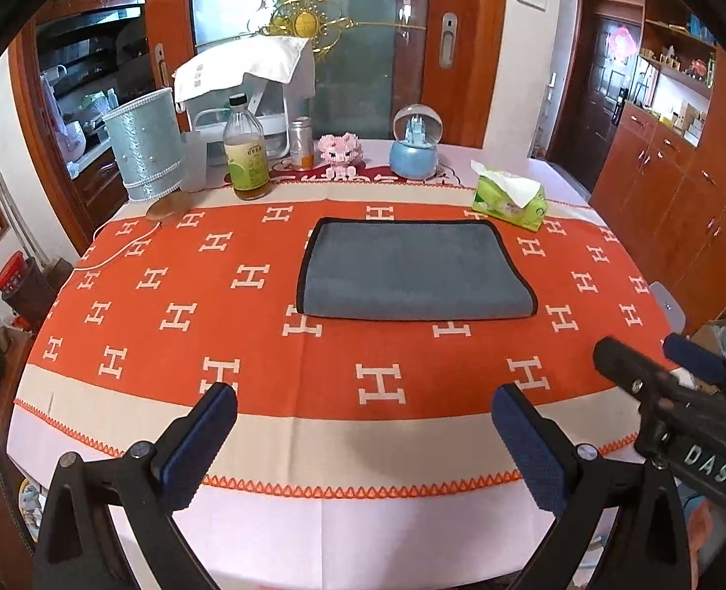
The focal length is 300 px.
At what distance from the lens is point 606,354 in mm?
110

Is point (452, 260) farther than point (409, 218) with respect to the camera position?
No

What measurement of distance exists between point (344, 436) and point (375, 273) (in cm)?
20.7

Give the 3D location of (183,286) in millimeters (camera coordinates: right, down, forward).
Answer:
(-259, -14, 384)

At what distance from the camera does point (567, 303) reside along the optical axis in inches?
15.01

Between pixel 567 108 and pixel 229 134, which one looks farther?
pixel 567 108

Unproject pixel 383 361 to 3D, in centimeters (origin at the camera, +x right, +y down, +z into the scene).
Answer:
(2.2, 7.1, 32.1)

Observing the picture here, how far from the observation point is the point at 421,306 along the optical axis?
35.0 cm

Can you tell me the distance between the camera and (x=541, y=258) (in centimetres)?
44.4

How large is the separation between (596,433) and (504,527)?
0.531 feet

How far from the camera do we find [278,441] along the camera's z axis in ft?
0.851

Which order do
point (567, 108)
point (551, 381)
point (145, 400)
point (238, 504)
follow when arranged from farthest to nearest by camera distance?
point (567, 108) > point (551, 381) > point (145, 400) > point (238, 504)

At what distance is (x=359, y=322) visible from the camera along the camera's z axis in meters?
0.354

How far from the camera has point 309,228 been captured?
47.0cm

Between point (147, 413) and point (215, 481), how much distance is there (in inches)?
4.63

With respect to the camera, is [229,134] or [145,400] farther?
[229,134]

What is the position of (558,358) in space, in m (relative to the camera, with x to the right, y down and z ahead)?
(0.248, 0.080, 0.322)

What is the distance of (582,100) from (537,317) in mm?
3361

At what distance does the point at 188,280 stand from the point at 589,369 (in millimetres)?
570

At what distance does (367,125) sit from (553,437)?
0.895 meters

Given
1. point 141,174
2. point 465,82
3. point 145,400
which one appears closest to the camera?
point 145,400

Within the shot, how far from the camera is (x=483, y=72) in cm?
59.0

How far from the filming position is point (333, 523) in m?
0.211
